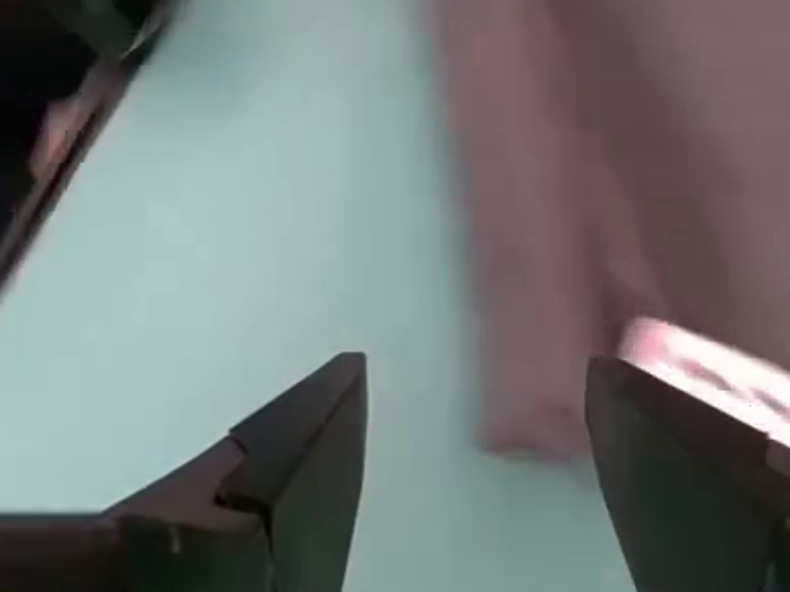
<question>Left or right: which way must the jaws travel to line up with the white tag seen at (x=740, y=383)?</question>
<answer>Looks like right.</answer>
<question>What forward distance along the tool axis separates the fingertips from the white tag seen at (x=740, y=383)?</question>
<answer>2.7 in from the fingertips.</answer>
